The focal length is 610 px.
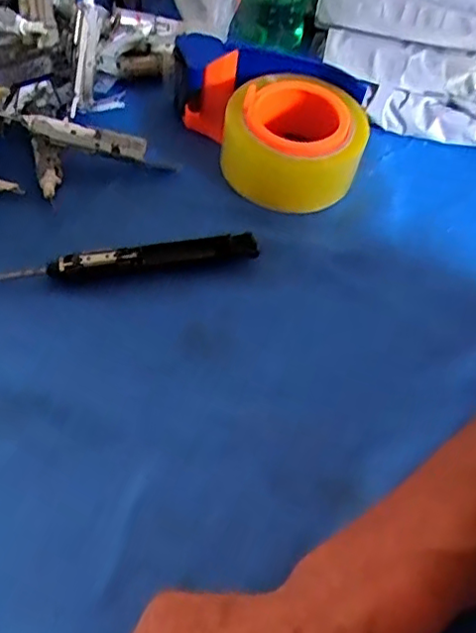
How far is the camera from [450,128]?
505 mm

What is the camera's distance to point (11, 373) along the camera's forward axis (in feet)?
1.160

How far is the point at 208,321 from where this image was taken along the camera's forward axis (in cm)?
38.3

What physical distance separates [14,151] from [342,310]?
0.265 m

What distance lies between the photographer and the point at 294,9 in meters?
0.534

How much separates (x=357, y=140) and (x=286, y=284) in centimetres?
12.5

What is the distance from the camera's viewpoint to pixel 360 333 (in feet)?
1.321

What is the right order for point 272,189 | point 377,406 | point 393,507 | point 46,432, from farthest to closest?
1. point 272,189
2. point 377,406
3. point 46,432
4. point 393,507

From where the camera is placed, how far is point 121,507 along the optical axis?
12.40 inches

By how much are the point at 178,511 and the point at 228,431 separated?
5.5 cm

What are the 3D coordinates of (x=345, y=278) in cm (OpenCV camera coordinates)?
(7.3, -2.6, 42.5)

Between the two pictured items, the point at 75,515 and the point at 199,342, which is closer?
the point at 75,515

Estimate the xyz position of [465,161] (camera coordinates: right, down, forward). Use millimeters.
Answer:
(184, -126, 510)

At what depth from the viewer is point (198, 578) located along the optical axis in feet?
0.997

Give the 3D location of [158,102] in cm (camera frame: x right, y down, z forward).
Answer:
(-6.6, -17.6, 49.9)

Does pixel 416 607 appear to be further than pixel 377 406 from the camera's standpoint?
No

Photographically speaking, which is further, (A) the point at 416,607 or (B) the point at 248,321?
(B) the point at 248,321

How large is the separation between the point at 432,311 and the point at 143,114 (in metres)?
0.276

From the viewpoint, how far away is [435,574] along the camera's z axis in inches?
10.44

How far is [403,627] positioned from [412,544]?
0.112ft

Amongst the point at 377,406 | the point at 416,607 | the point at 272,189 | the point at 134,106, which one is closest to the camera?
the point at 416,607

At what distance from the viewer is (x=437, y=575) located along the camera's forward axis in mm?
265

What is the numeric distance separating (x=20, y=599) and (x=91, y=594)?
34 mm
